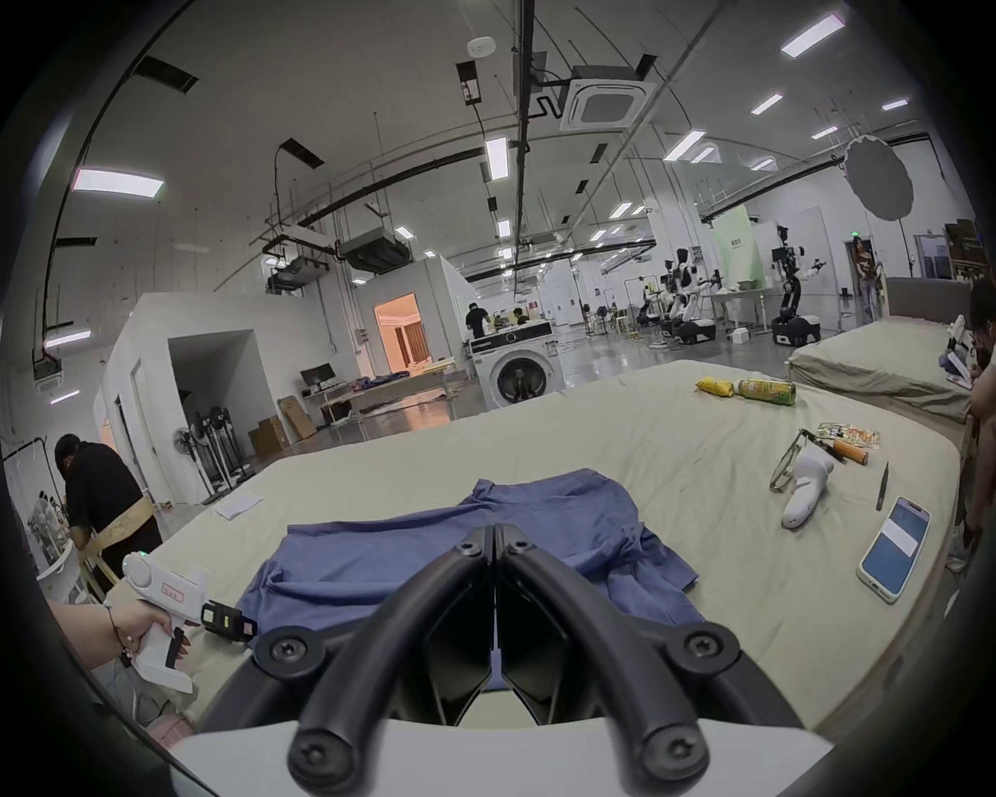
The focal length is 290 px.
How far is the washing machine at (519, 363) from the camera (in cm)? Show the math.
True size ≈ 59.3 cm
Endpoints: (477, 375), (558, 352)
Size in the image = √((558 − 477)² + (375 − 352)²) = 84 px
Depth = focal length × true size ÷ size in the image = 290 × 59.3 ÷ 84 = 204.7 cm
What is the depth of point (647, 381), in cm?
93.7
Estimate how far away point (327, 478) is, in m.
0.825
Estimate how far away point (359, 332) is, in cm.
656.6
